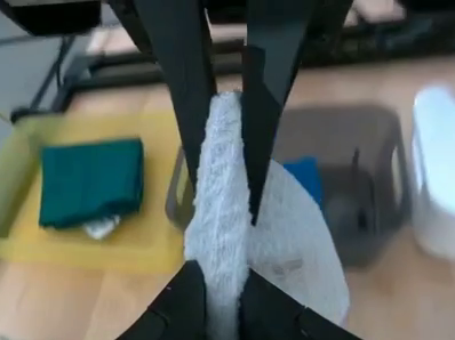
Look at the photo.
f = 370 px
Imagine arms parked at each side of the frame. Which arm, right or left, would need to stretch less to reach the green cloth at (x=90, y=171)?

left

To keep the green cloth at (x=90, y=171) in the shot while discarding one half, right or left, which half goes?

right

